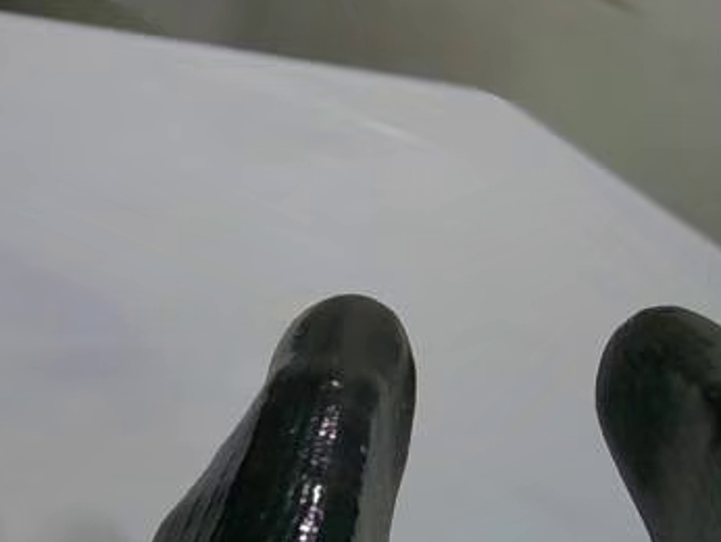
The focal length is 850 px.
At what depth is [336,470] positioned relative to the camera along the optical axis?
0.066 m

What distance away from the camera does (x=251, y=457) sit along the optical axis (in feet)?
0.220

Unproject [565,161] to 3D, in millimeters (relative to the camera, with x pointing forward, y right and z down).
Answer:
(720, 180, -96)

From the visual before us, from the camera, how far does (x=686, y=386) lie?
0.078 metres

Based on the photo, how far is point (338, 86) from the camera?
754 millimetres

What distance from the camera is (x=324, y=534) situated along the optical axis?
0.202 ft

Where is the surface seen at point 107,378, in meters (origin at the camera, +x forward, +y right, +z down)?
(0.287, -0.082, 0.035)

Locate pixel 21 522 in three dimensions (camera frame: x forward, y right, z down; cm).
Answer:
(22.7, -8.6, 6.4)

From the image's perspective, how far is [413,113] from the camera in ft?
2.426

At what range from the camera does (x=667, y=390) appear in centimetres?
8.2

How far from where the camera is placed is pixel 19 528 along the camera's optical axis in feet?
0.737

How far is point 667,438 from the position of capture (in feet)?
0.267
